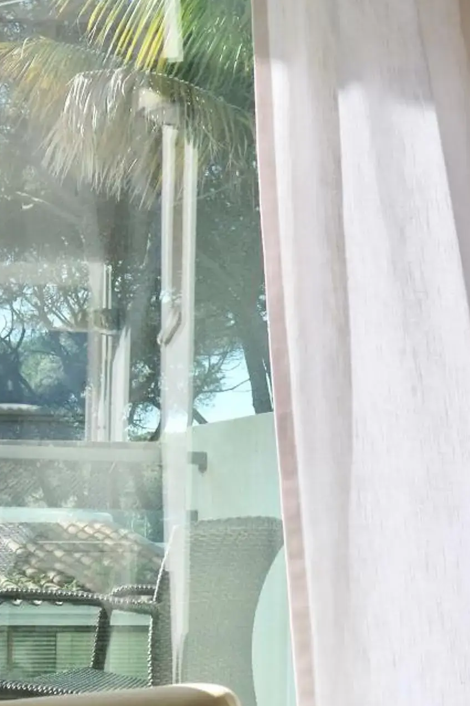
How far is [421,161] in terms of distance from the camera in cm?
265

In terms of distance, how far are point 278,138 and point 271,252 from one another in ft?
0.71

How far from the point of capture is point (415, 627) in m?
2.52

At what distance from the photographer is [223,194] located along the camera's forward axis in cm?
298

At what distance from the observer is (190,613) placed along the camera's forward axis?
113 inches

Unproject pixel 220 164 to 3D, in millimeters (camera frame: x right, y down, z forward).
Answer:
(-32, -400, 2984)

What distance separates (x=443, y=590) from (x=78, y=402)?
837 millimetres

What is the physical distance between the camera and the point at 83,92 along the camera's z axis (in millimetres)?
2939

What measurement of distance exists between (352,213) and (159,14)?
0.70 metres

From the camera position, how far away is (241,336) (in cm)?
297

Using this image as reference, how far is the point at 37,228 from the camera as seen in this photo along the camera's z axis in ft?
9.46

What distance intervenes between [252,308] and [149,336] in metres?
0.24

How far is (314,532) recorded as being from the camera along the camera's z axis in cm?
252

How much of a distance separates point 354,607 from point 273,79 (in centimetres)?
99

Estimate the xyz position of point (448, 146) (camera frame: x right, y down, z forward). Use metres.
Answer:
(0.40, -0.39, 2.68)

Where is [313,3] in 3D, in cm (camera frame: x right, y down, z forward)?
(15, -65, 266)

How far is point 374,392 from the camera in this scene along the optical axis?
2585mm

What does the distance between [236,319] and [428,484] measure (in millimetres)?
619
